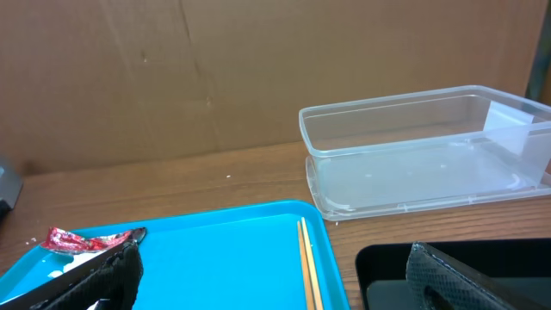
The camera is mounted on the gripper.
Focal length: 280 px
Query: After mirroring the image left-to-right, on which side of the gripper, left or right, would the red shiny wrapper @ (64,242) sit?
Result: right
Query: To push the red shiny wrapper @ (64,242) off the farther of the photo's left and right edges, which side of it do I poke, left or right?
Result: left
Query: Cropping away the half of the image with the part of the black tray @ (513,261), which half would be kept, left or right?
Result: left
